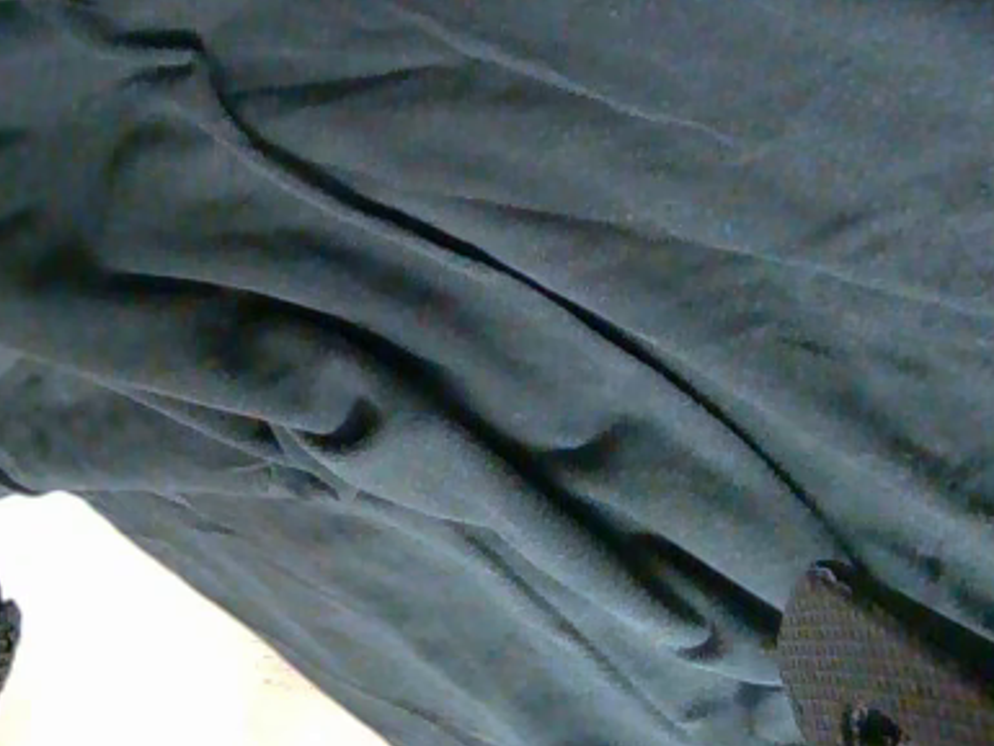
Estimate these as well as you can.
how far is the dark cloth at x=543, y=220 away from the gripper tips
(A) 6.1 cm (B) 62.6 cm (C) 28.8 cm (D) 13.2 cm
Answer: (D) 13.2 cm
